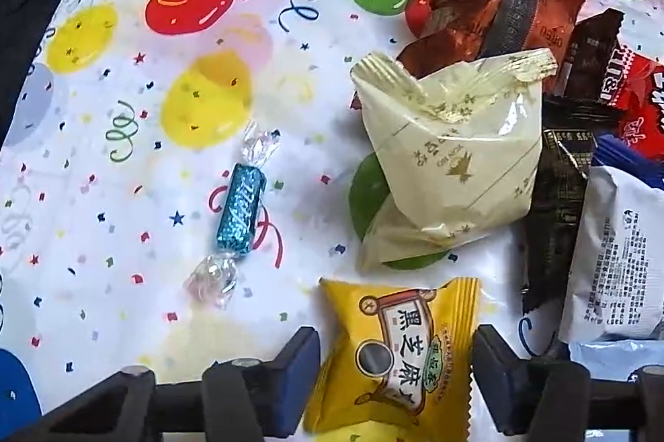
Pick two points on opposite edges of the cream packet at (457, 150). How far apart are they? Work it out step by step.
Actual span ≈ 5.7 cm
Opposite edges: (454, 63), (462, 243)
Span in the image = √((462 - 454)² + (243 - 63)²) = 180 px
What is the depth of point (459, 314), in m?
0.153
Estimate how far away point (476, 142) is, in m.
0.140
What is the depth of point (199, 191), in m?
0.181
